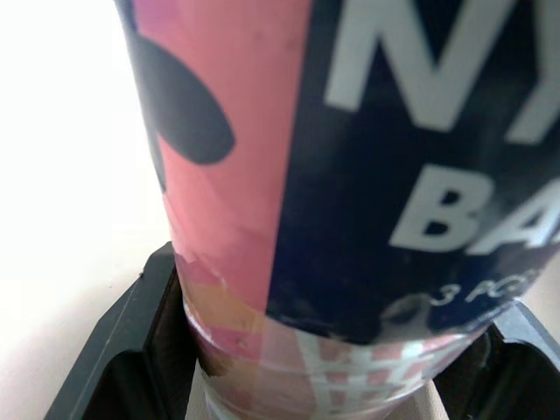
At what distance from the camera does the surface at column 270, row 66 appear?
roughly 4.0 centimetres
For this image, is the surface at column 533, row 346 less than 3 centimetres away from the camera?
no
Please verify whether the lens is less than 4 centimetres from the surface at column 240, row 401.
no
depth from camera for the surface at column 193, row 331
roughly 6.6 centimetres
